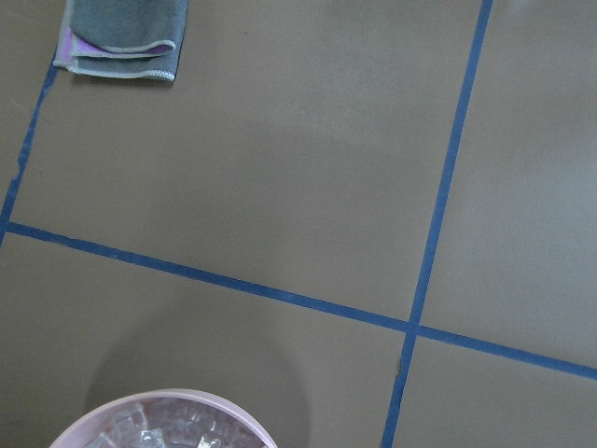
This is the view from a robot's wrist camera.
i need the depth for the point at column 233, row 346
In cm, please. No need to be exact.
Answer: 40
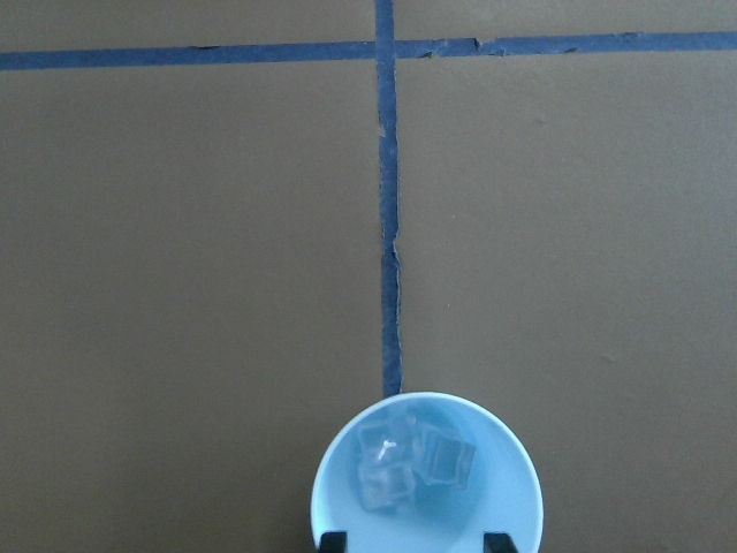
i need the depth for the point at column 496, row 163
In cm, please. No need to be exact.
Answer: 27
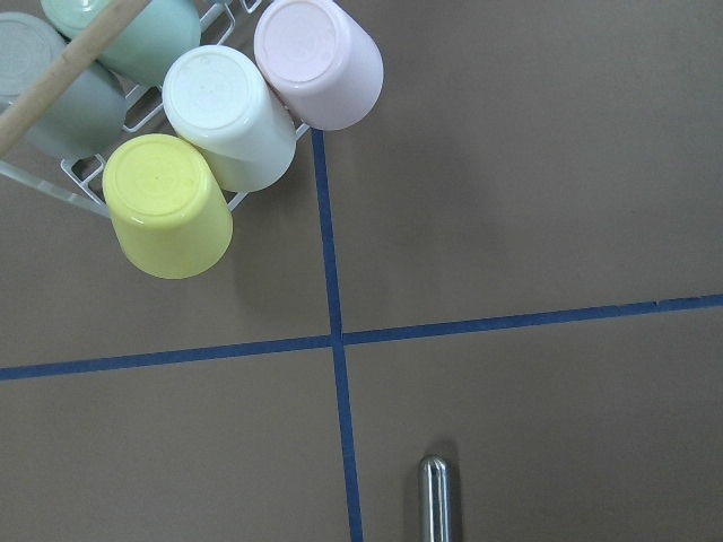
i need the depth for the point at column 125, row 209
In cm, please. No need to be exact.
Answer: 28
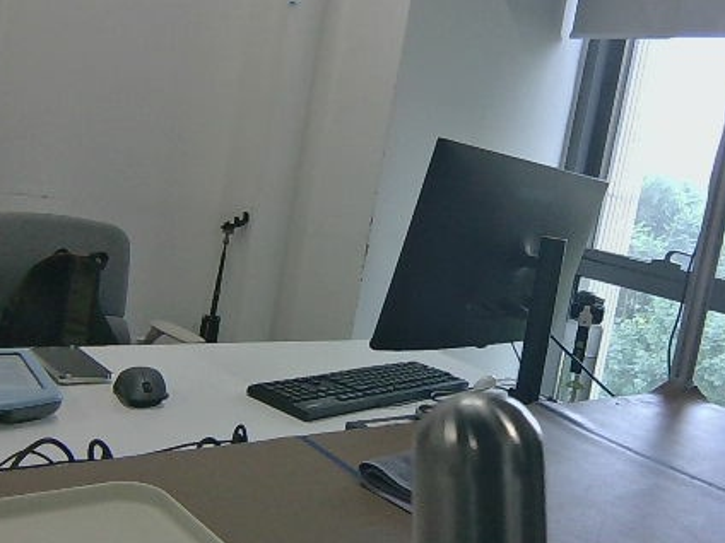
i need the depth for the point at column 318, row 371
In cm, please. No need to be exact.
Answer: 150
